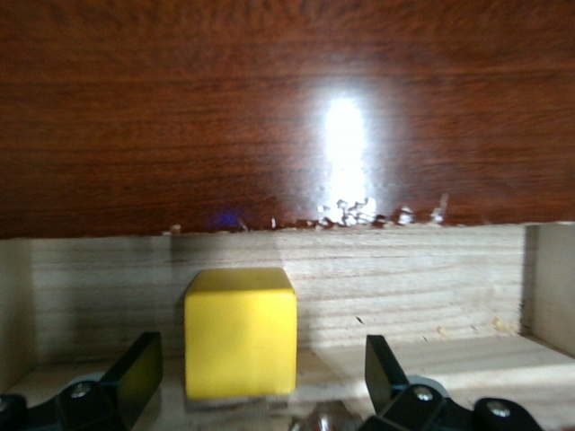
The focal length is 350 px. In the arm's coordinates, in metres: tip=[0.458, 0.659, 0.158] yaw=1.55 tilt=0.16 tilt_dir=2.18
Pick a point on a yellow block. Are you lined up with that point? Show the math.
Yellow block: at (240, 310)
Where the gripper would land: (266, 343)
Offset right in the picture ~ -0.012 m
Offset up in the picture ~ 0.017 m
Picture right, in the arm's axes = (cos(yaw), sin(yaw)) = (cos(1.55), sin(1.55)) = (0.021, 1.000)
Picture up, in the arm's axes = (-sin(yaw), cos(yaw)) = (-1.000, 0.021)
Move = offset right * picture right + offset up * picture up = -0.012 * (0.021, 1.000) + 0.017 * (-1.000, 0.021) = (-0.017, -0.012) m
Goal = tip + move = (0.458, 0.659) + (-0.017, -0.012) = (0.441, 0.647) m
Length of the move = sqrt((-0.017)**2 + (-0.012)**2) = 0.021 m
Lined up (within 0.02 m)? 0.021 >= 0.02, so no
